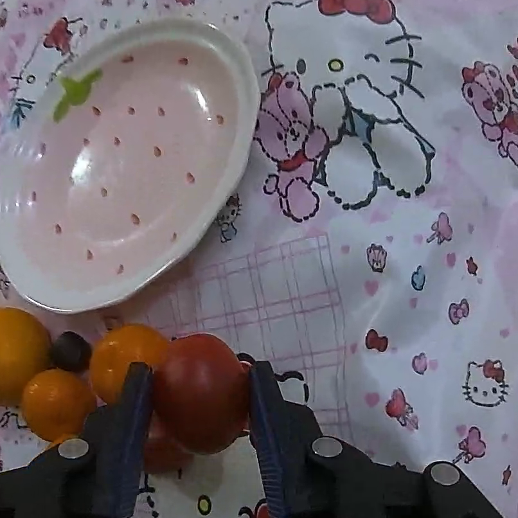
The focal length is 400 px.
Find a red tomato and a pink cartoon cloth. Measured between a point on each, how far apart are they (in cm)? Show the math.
Red tomato: pixel (204, 393), depth ≈ 10.8 cm
Pink cartoon cloth: pixel (473, 232), depth ≈ 12.9 cm
Offset across the image ≈ 11.8 cm
Depth offset = 12.9 − 10.8 = 2.1 cm
Distance = √(offset across the image² + depth offset²) = √(11.8² + 2.1²) = 12.0 cm
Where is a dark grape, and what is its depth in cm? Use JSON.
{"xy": [70, 349], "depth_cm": 21.6}
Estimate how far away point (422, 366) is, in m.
0.124
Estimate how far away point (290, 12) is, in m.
0.183
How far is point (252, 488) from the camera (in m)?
0.150
